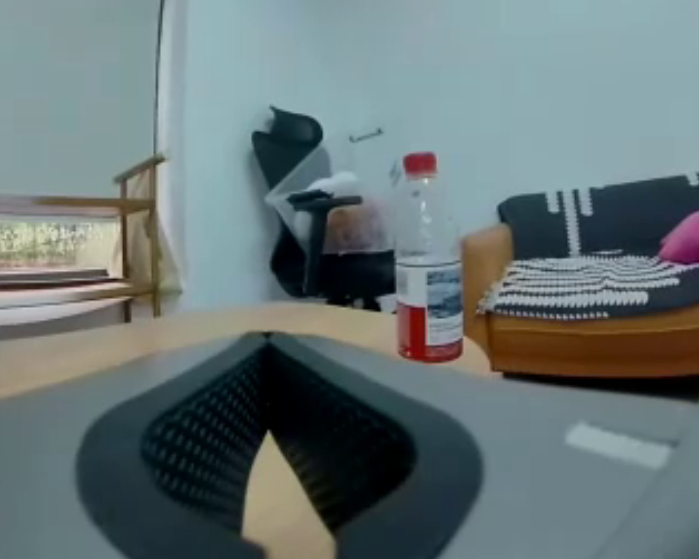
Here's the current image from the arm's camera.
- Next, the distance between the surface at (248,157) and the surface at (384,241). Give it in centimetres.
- In the real scene, the surface at (248,157) and the surface at (384,241) are separated by 67 cm, point to point.
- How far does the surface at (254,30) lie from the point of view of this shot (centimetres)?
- The estimated depth of the surface at (254,30) from the camera is 123 cm.
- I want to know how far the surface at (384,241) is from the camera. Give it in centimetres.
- The depth of the surface at (384,241) is 118 cm.
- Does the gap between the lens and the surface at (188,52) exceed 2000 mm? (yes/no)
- no
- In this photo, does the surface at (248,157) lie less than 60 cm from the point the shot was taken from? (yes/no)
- no
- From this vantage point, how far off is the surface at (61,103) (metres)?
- The distance between the lens and the surface at (61,103) is 0.77 m.
